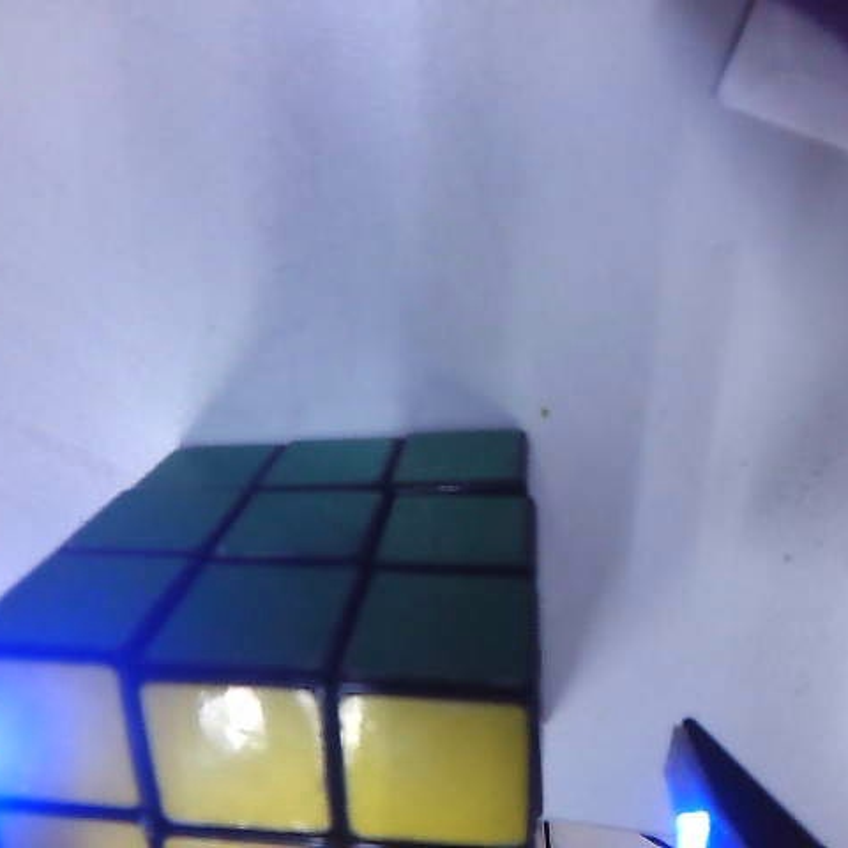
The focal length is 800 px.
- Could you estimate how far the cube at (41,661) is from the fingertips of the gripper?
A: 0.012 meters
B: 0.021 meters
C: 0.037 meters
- C
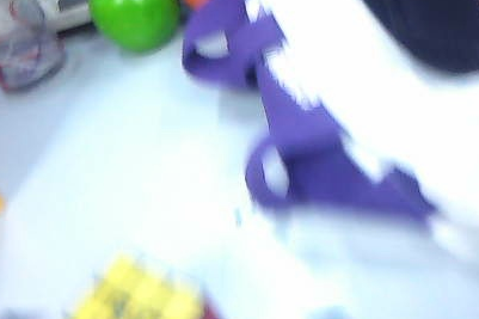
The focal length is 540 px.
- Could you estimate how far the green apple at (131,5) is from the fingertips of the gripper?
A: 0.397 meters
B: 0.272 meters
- A
